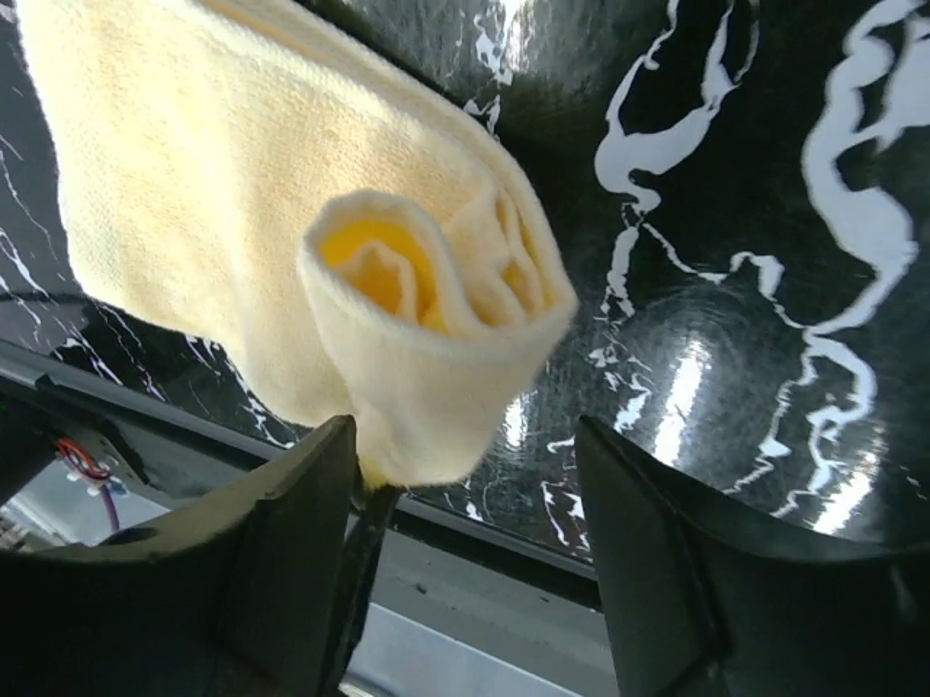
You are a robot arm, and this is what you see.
- Relative to my fingertips, how far to the side is the plain pale yellow towel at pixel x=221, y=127? [cm] Answer in JSON. Count right as positive.
- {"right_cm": -6.0}
- would 10cm of forward travel leave the gripper short of the plain pale yellow towel
Answer in JSON.
- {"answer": false}
